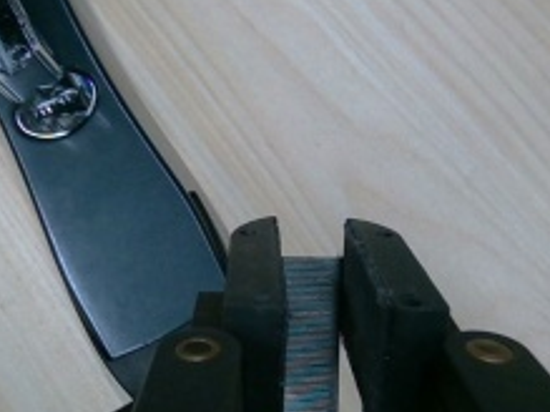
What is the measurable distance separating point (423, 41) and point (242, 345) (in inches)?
6.17

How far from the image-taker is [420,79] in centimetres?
19.5

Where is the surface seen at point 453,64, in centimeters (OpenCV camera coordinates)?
(6.3, -5.0, 19.6)

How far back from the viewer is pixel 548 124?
19.0 cm

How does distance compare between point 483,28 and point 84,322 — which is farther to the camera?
point 483,28

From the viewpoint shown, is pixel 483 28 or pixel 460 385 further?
pixel 483 28

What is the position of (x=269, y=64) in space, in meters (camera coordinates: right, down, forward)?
(-0.002, -0.051, 0.198)

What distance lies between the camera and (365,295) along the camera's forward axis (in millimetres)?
82

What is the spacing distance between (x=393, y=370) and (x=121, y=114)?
13.5 cm

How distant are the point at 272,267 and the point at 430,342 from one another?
26 mm

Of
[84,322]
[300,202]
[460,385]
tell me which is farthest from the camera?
[300,202]

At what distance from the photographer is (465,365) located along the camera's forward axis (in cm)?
6.6

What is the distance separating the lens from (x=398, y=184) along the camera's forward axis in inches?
7.35

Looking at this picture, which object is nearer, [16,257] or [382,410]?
[382,410]

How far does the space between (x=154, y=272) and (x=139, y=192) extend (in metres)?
0.03

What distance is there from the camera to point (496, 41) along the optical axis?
0.646ft

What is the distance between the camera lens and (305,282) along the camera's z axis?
98 millimetres

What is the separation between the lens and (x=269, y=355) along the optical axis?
2.92 inches

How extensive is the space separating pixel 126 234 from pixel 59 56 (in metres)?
0.07

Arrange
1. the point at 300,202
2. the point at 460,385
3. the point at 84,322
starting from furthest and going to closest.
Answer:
the point at 300,202 → the point at 84,322 → the point at 460,385

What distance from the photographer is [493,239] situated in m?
0.18

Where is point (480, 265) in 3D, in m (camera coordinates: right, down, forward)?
(0.068, 0.020, 0.180)

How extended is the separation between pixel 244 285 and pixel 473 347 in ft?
0.10
